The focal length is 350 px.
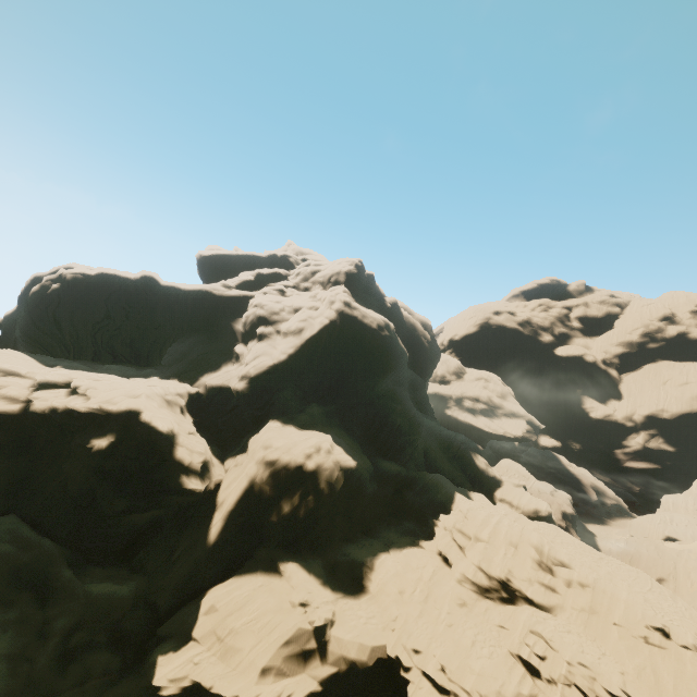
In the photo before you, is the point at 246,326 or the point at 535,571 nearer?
the point at 535,571

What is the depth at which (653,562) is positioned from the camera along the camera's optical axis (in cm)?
4900

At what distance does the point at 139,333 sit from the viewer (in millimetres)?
43875

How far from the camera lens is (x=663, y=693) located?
1642cm

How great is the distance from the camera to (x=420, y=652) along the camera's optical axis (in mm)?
18406

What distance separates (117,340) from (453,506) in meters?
42.0

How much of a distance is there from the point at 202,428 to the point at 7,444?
13.4m

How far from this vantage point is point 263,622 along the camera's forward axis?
1928 centimetres

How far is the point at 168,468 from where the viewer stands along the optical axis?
24.1 metres

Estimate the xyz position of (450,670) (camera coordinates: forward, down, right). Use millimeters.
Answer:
(17312, 15987, 5058)

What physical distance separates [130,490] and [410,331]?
2081 inches

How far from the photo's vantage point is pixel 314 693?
1712 centimetres

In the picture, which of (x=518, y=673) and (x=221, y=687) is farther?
(x=518, y=673)

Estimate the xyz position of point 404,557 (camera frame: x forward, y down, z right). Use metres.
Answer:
(25.34, 15.17, 4.08)

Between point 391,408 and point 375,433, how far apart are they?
158 inches

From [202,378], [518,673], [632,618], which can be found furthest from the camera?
[202,378]

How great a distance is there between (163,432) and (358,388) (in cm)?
2291

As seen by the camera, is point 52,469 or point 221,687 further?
point 52,469

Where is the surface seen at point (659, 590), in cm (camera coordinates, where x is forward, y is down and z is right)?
(2945, 2048, 2628)

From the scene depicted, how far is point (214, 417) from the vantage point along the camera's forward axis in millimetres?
33688

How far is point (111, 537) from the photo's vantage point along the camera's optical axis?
2566cm

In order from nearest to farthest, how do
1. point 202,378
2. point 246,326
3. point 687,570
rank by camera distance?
point 202,378, point 246,326, point 687,570

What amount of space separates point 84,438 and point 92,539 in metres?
7.06
